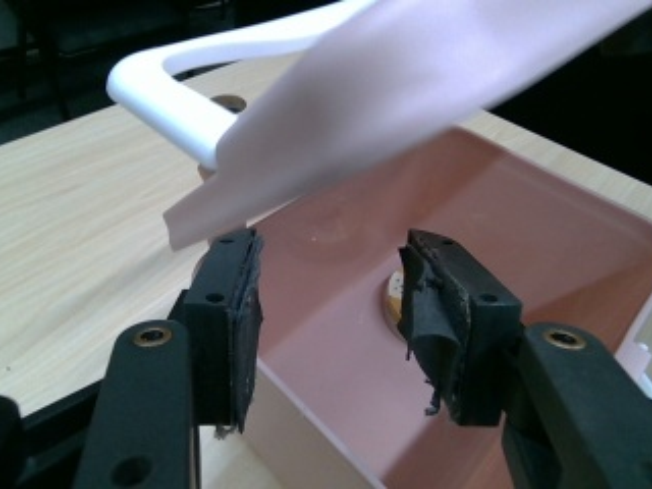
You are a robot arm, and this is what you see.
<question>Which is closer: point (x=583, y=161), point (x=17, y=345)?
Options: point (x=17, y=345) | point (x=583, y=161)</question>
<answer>point (x=17, y=345)</answer>
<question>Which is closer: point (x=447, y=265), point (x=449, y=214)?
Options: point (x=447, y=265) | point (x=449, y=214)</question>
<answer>point (x=447, y=265)</answer>
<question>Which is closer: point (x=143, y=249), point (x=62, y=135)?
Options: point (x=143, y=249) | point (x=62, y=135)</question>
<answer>point (x=143, y=249)</answer>
